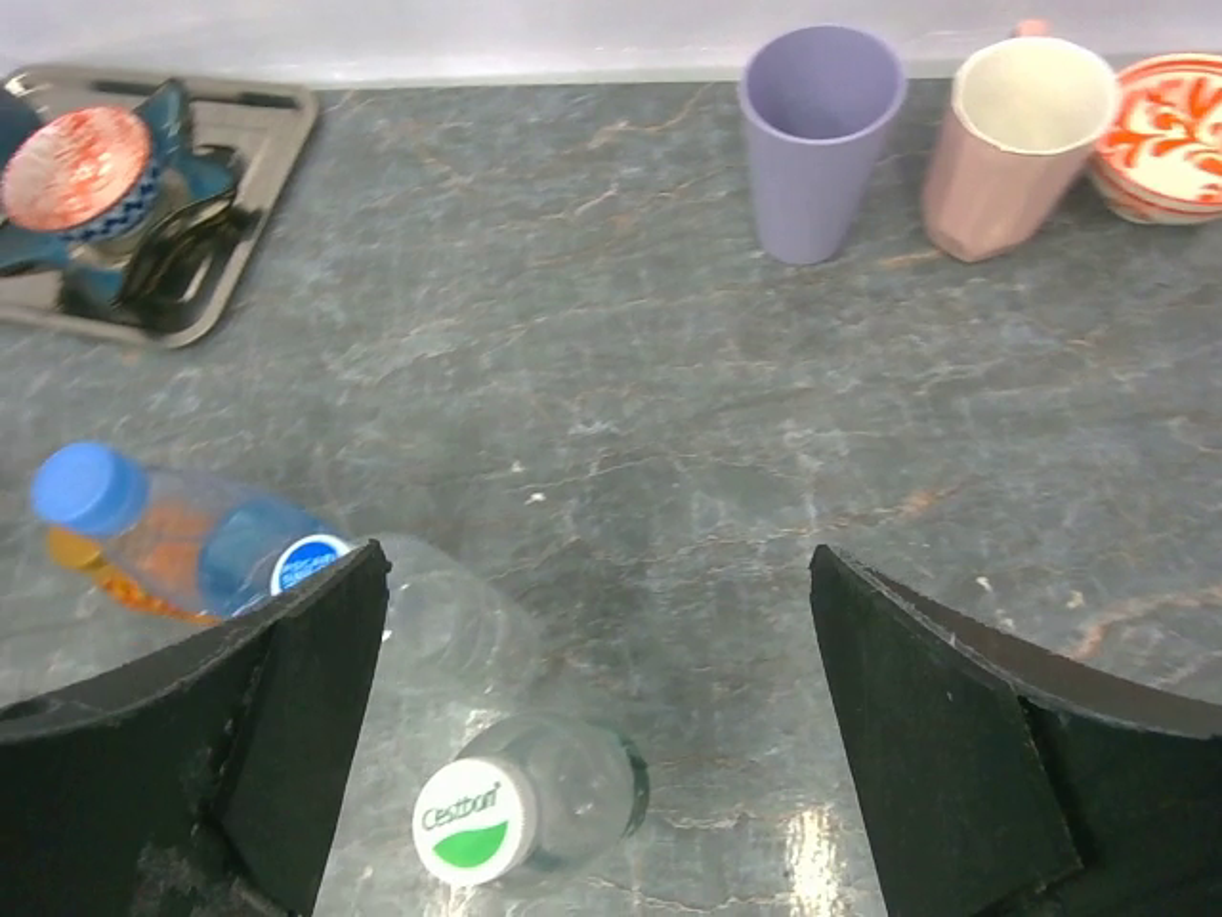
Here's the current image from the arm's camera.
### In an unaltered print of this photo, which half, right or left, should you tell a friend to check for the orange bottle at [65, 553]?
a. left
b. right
a.

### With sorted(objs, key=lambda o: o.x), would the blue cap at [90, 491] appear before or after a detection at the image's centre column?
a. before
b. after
a.

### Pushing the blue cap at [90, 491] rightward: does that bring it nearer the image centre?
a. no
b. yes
b.

